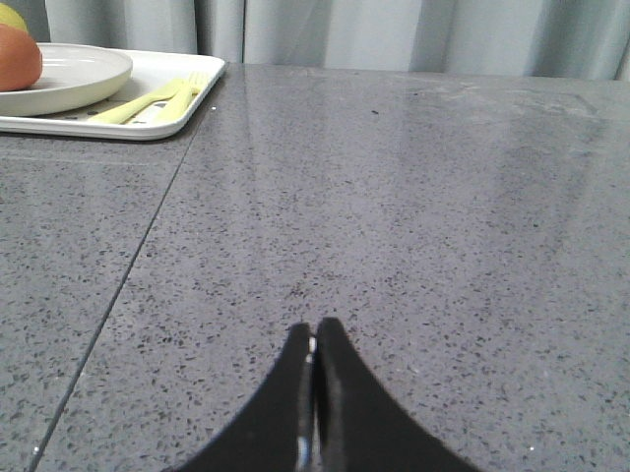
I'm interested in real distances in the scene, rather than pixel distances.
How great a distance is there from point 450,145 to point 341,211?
0.557ft

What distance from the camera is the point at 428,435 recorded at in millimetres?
68

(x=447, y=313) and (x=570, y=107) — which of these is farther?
(x=570, y=107)

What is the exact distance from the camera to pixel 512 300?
0.241 meters

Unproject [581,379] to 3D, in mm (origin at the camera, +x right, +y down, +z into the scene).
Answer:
(110, 63, 199)

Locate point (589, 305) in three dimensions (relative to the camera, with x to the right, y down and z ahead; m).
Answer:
(0.137, 0.040, 0.242)

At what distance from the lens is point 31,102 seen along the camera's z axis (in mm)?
392

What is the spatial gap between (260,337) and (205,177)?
165mm

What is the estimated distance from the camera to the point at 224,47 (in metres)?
0.653

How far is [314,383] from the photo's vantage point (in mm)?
88

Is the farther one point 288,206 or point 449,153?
point 449,153

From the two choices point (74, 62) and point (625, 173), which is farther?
point (74, 62)

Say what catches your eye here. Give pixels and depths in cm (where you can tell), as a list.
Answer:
- yellow fork [153, 98]: 46.8 cm
- tray [149, 123]: 41.9 cm
- orange [19, 59]: 43.5 cm
- plate [69, 79]

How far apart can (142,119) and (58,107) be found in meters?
0.066

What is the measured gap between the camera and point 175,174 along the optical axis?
34.4 centimetres

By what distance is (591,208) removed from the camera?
0.335m

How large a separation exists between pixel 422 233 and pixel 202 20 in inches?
19.67

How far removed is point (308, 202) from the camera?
1.044 feet
